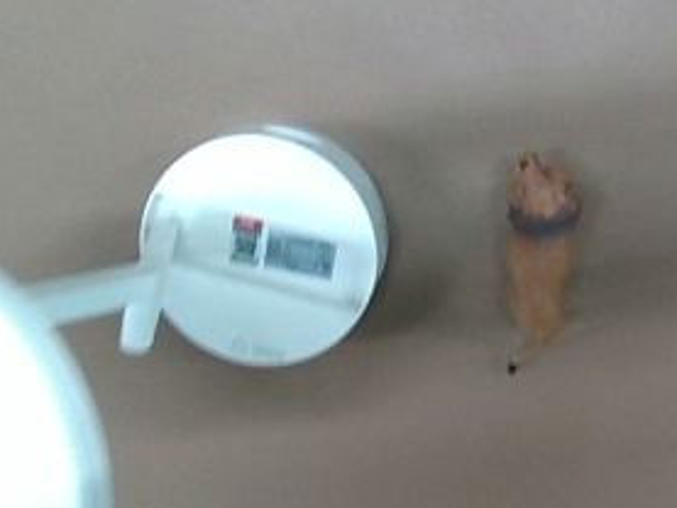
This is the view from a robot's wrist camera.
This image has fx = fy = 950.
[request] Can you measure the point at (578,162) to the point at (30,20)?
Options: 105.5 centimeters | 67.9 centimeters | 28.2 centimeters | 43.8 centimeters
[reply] 28.2 centimeters
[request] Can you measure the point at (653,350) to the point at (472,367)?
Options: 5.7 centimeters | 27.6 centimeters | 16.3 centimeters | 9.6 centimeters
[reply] 9.6 centimeters
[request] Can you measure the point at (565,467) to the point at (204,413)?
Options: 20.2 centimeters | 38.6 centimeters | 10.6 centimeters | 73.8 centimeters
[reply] 20.2 centimeters
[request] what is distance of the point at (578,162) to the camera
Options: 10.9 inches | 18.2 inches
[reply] 18.2 inches
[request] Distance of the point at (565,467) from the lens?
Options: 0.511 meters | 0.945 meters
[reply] 0.511 meters
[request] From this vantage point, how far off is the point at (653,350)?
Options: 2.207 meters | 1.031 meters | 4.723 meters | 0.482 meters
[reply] 0.482 meters
